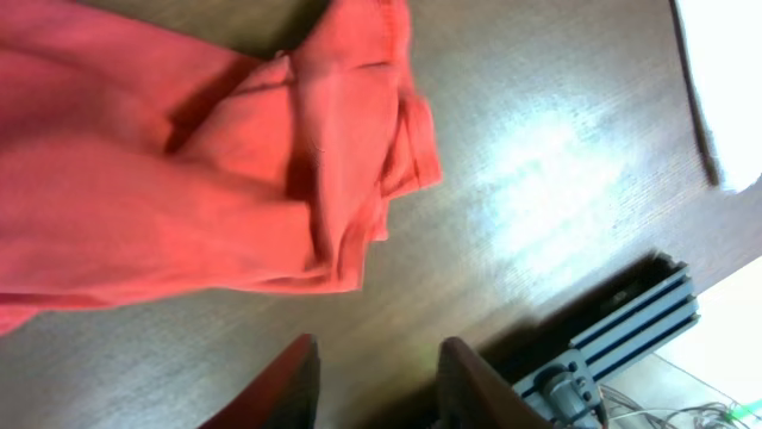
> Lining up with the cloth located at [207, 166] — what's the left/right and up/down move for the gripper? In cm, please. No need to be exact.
Left by 8 cm and up by 1 cm
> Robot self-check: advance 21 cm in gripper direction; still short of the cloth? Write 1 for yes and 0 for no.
0
